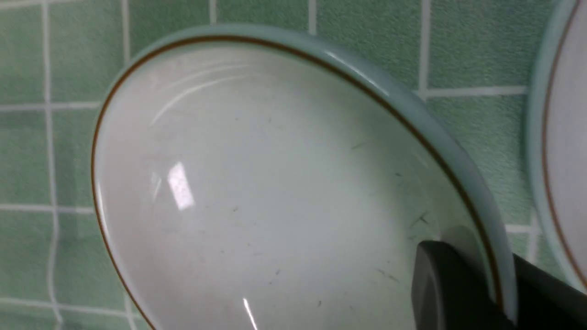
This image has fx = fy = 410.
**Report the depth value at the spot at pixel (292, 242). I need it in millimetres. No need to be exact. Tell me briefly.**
The camera is 136 mm from the spot at pixel (292, 242).

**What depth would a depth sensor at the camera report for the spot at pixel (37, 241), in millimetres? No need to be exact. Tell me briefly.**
About 186 mm from the camera.

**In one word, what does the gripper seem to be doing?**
Grasping

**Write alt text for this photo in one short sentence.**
A shiny white dish with a pale blue rim and a brown line sits on a green checked surface beside another dish.

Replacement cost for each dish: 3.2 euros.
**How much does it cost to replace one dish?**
3.2 euros

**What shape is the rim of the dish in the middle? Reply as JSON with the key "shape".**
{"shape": "round"}

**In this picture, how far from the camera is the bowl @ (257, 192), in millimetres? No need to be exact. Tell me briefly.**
Depth: 136 mm.

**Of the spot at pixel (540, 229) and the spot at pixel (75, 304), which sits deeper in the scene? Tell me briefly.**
I think the spot at pixel (75, 304).

